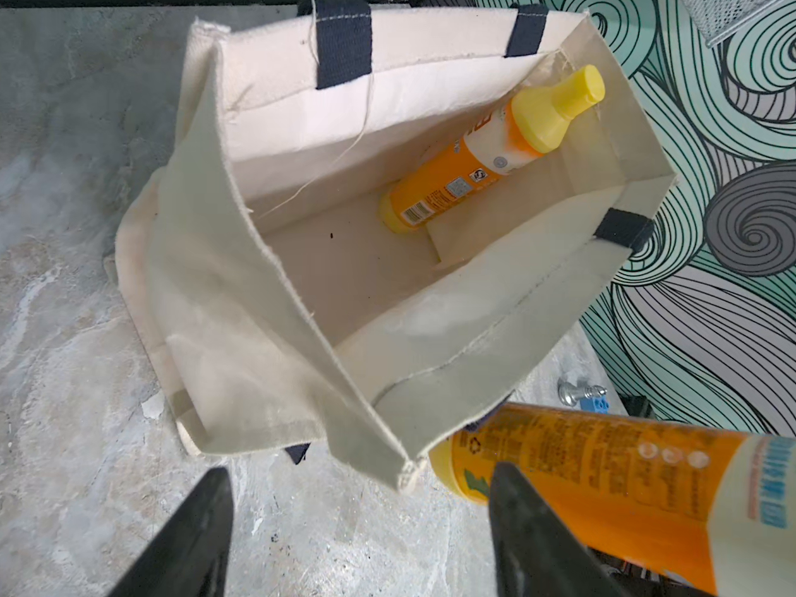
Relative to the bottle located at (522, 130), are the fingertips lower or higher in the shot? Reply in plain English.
In the shot, the fingertips appear lower than the bottle located at (522, 130).
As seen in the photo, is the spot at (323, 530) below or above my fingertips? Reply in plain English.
In the photo, the spot at (323, 530) is below the fingertips.
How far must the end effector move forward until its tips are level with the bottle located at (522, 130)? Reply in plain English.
The approach-axis offset between the TCP and the bottle located at (522, 130) is 27.6 cm.
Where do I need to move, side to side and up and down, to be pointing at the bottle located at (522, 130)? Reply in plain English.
For a straight-on approach to the bottle located at (522, 130), shift the end effector 12.9 cm to the right and 0.6 cm up.
